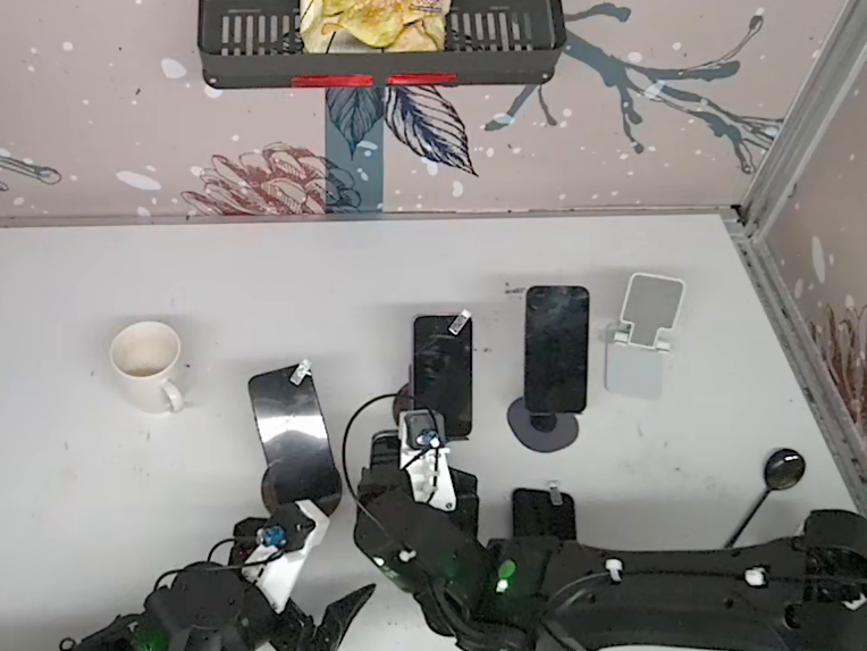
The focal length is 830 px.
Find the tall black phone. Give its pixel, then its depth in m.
(556, 362), 0.943 m
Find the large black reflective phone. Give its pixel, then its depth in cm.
(287, 410), 87.6 cm
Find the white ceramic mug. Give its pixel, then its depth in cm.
(145, 353), 100.2 cm
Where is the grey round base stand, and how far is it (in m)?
(546, 431), 1.001 m
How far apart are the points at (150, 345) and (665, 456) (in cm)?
62.5
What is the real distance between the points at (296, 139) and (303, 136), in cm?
1.2
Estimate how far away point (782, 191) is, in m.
1.211
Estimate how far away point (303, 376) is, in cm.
89.9
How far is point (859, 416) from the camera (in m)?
1.052
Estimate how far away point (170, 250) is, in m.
1.239
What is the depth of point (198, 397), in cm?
105.4
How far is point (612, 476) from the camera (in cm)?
96.4
